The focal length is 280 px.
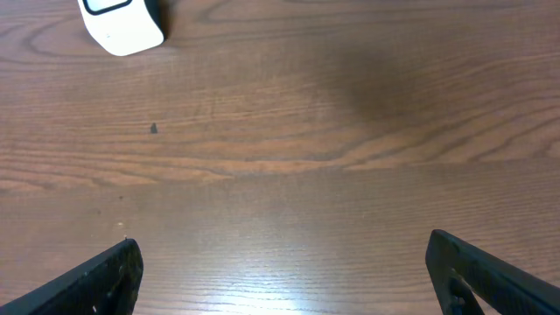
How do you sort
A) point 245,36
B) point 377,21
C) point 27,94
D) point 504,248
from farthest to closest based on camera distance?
point 27,94 → point 245,36 → point 377,21 → point 504,248

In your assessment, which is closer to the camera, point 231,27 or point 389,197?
point 389,197

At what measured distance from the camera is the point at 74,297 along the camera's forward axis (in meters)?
0.066

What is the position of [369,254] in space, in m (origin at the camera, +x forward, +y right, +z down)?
(0.325, 0.106, 0.112)

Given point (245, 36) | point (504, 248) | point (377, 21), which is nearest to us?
point (504, 248)

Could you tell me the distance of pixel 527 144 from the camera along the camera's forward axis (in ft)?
1.056

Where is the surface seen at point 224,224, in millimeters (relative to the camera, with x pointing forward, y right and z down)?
(358, -67, 86)

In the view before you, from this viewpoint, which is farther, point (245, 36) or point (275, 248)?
point (245, 36)

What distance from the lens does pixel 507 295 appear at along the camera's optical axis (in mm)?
63

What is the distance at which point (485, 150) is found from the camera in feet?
1.075

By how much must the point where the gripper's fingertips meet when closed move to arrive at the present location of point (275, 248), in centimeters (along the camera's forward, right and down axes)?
(24.8, -0.3, 7.6)

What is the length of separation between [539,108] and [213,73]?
1.335 ft

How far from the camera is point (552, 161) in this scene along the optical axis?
31.5cm

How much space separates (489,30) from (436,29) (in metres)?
0.063

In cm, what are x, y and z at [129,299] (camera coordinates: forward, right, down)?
(8.8, -4.6, 4.5)

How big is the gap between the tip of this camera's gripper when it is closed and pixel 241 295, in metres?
0.280

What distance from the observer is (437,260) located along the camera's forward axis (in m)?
0.090

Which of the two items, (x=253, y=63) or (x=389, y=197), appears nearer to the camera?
(x=389, y=197)

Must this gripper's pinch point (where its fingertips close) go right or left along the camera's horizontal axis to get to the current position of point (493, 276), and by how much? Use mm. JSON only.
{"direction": "right", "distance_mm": 51}

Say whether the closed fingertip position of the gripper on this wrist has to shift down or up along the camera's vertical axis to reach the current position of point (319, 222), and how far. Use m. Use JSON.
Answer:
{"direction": "down", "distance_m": 0.045}

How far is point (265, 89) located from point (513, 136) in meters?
0.303

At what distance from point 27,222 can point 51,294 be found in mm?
464

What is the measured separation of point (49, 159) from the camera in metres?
0.417

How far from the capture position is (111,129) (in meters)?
0.410

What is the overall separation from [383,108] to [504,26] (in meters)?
0.183

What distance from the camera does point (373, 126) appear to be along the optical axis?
1.158 ft

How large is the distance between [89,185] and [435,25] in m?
0.517
